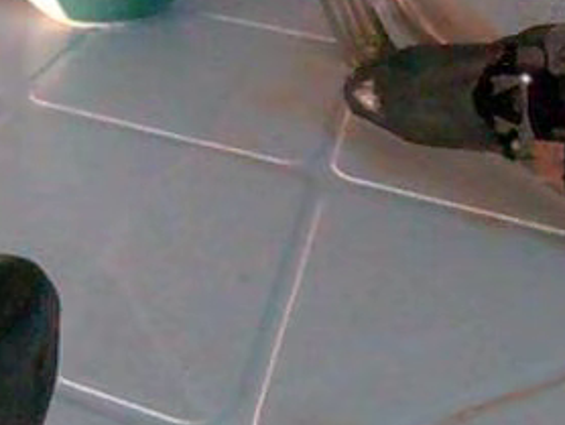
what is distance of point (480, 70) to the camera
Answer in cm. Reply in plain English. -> Around 22.7 centimeters.
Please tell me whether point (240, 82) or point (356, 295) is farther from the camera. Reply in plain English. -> Point (240, 82) lies farther out.
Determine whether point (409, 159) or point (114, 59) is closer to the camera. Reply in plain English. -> Looks like point (409, 159).
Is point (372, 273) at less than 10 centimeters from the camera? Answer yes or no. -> No.
